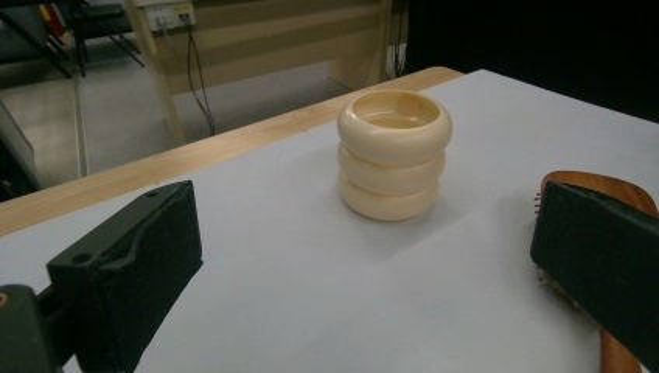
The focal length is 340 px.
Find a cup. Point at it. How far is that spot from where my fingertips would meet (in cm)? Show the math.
Where the fingertips would meet: at (359, 192), depth: about 11.2 cm
Cup: at (394, 154), depth: about 28.0 cm
Ahead = object depth - fingertip depth = 28.0 - 11.2 = 16.8 cm
Right of the fingertips: about 4.3 cm
Down from the fingertips: about -2.9 cm
Distance = sqrt(ahead^2 + right^2 + down^2) = sqrt(16.8^2 + 4.3^2 + (-2.9)^2) = 17.6 cm
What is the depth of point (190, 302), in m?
0.269
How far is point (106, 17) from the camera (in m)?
2.683
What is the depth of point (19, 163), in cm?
121.2
